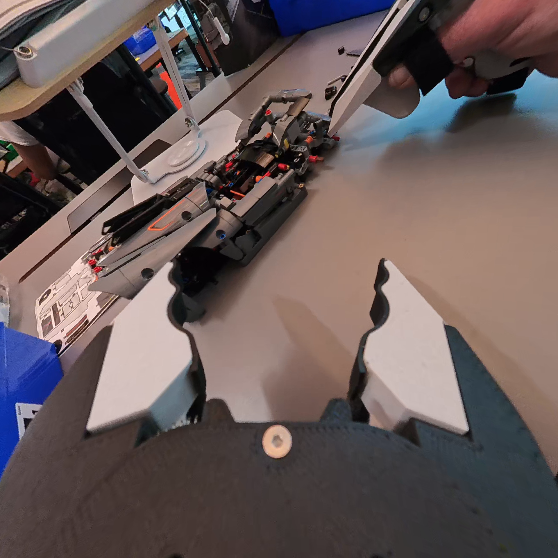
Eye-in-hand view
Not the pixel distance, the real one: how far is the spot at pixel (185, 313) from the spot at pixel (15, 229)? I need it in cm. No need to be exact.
About 216 centimetres.
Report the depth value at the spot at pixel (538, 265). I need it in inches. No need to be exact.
The spot at pixel (538, 265) sits about 5 inches away.
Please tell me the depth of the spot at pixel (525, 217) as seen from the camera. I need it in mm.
It's roughly 154 millimetres from the lens.
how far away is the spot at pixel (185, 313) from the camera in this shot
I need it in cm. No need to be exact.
11 centimetres from the camera.
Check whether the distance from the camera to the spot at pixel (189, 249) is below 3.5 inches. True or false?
False.
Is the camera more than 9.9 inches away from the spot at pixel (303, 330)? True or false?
False.
